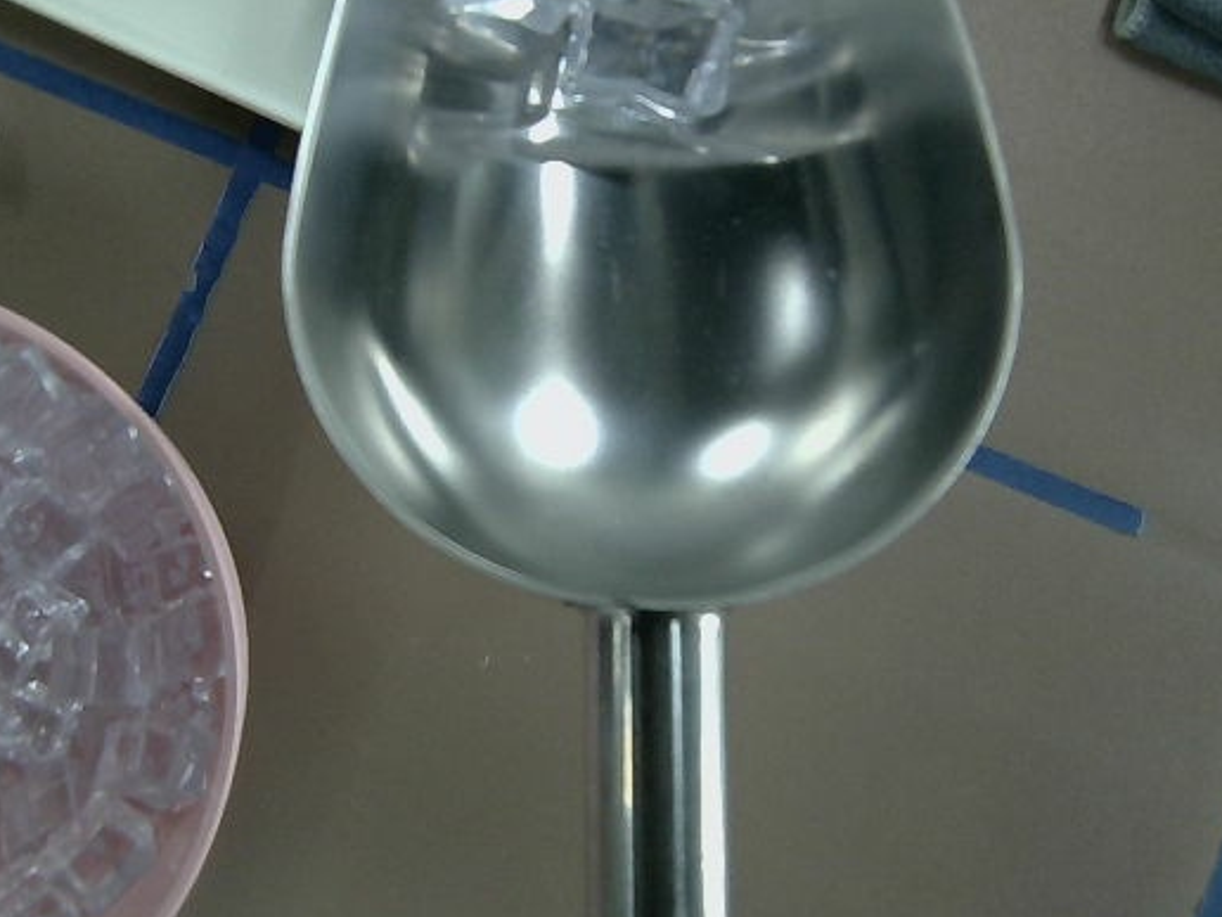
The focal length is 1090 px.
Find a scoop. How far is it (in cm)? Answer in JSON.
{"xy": [666, 375], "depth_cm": 14.9}
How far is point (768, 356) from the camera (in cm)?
15.0
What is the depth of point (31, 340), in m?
0.266
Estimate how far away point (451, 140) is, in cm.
16.2
